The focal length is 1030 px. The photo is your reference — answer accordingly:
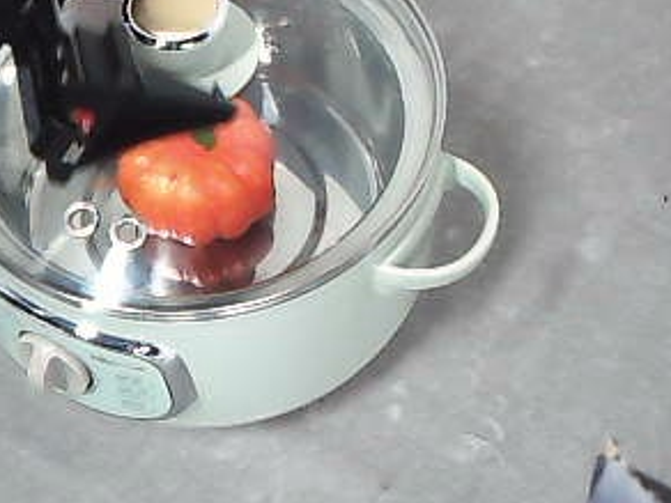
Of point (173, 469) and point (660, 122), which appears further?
point (660, 122)

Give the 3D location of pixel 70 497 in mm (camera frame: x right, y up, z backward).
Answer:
(-135, -126, -516)

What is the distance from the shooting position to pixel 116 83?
440 millimetres

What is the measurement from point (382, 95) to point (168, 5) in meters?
0.131

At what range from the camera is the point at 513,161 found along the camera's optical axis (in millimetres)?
640

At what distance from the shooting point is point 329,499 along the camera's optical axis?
1.714ft

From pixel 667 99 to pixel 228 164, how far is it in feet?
1.011

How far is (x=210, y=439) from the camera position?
1.760 feet

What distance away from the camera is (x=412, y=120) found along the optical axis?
1.592ft

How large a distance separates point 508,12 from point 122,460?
15.35 inches

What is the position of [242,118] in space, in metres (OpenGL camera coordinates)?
(-0.046, 0.066, -0.511)

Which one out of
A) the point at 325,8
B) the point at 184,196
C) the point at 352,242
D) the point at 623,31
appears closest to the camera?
the point at 352,242

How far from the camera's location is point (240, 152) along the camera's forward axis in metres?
0.505

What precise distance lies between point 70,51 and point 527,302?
291 mm

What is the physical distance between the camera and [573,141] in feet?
2.132

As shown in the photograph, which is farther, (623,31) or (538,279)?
(623,31)

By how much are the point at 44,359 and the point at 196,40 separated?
161mm

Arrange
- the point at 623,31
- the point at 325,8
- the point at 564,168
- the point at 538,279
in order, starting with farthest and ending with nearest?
the point at 623,31 → the point at 564,168 → the point at 538,279 → the point at 325,8

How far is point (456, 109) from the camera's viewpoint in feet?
2.168

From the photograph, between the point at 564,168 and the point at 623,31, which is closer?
the point at 564,168

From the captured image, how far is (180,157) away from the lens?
1.630 ft

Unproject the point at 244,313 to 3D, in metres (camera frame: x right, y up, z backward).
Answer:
(-0.038, -0.026, -0.430)

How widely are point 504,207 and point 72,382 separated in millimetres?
279
